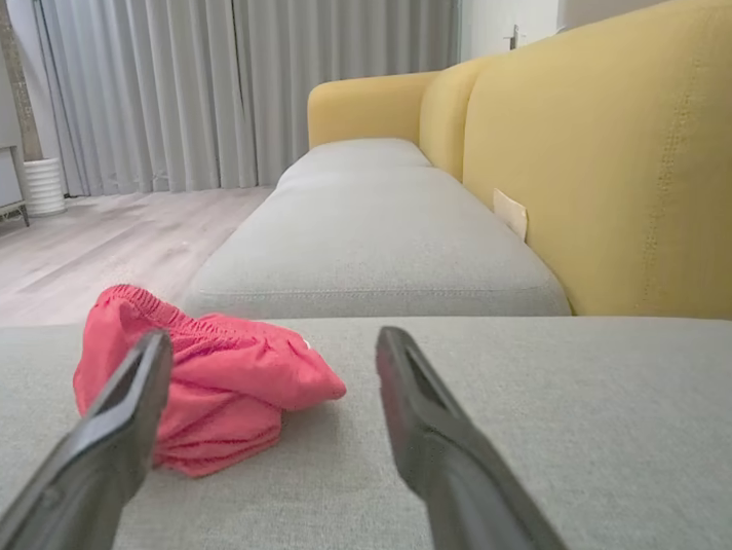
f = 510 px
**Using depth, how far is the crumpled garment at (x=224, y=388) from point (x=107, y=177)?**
14 feet.

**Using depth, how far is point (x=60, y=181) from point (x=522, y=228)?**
11 feet.

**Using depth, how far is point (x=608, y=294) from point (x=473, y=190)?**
3 feet.

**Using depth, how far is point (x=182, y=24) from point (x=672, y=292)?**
12 feet.

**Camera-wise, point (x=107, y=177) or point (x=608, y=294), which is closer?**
Point (x=608, y=294).

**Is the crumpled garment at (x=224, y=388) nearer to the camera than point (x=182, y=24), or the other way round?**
The crumpled garment at (x=224, y=388).

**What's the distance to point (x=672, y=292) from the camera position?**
2 feet.

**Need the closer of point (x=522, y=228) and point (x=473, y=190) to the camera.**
Point (x=522, y=228).

